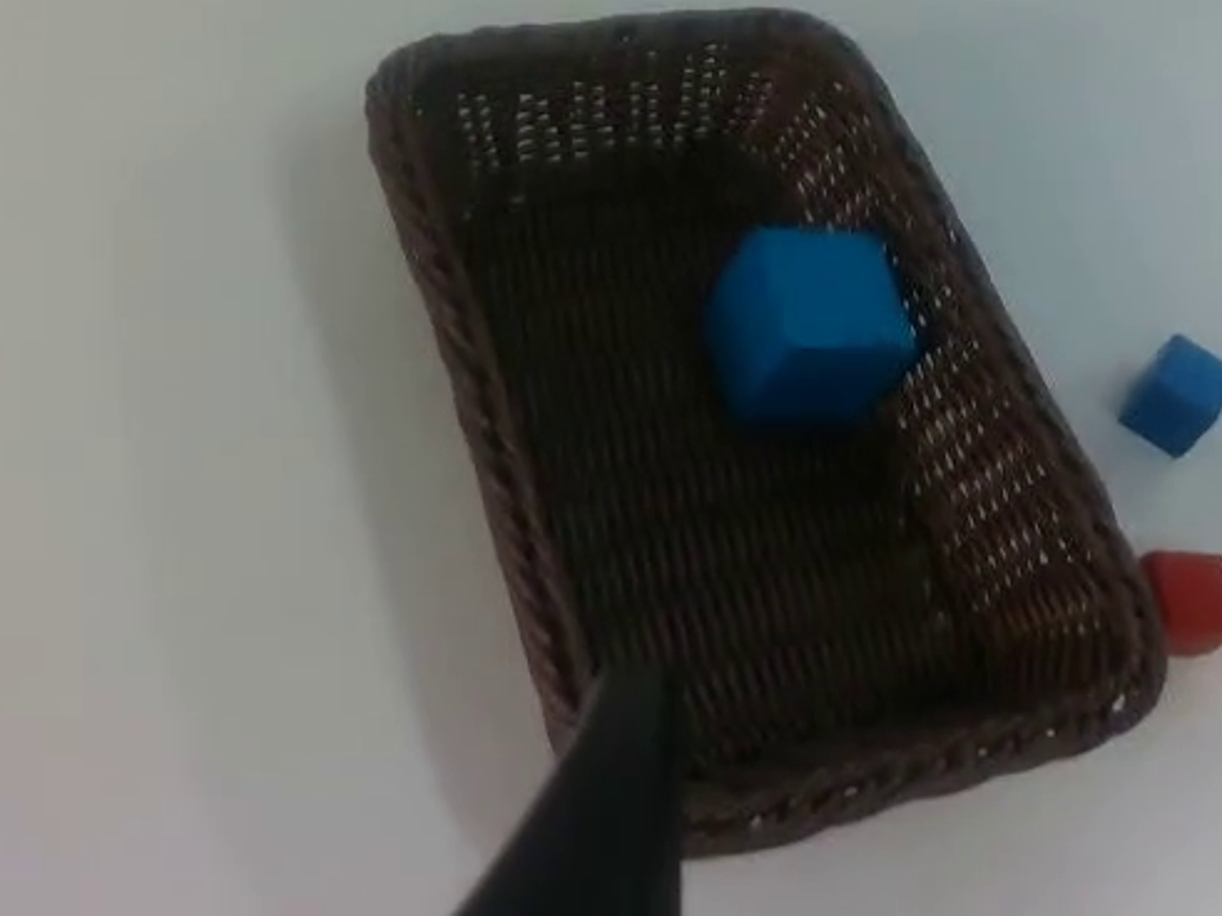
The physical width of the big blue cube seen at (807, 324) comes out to 2.9 inches.
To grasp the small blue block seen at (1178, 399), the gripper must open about 1.2 inches.
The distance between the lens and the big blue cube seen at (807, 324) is 19.6 inches.
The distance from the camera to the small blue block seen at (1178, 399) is 22.6 inches.
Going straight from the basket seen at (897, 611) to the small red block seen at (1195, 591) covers 4.2 inches.
